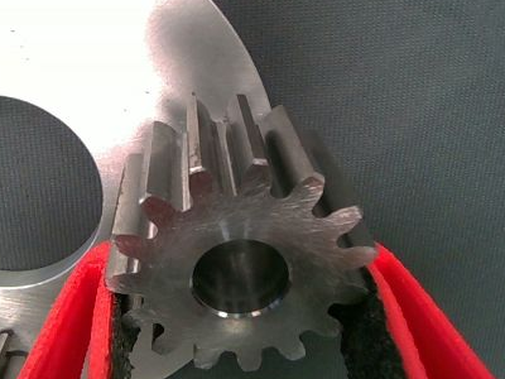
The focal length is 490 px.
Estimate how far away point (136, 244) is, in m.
0.072
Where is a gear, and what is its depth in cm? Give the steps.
Position in the image: (227, 258)
Edge pixels: (152, 137), (300, 337)
Span in the image = √((300 − 152)² + (337 − 137)²) = 249 px
True span ≈ 4.2 cm
Distance from the camera = focal length × true span / span in the image = 490 × 4.2 / 249 = 8.3 cm
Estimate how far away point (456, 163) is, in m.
0.125
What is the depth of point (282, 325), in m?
0.080
